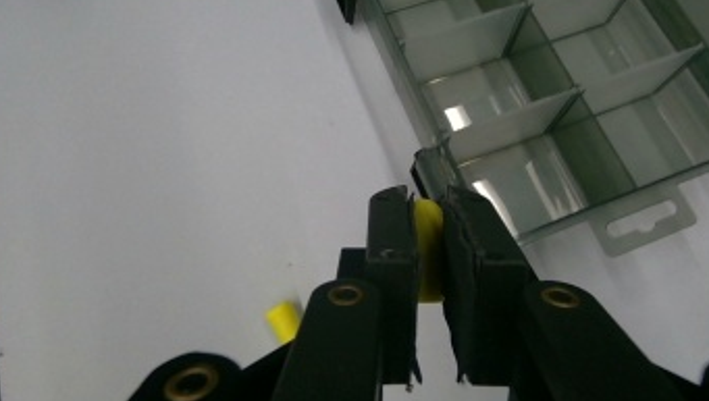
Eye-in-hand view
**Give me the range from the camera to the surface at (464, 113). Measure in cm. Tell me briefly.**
Approximately 22.7cm.

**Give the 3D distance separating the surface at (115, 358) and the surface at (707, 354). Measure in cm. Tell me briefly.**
About 25.8cm.

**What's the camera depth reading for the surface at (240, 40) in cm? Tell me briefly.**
Estimated at 24.8cm.

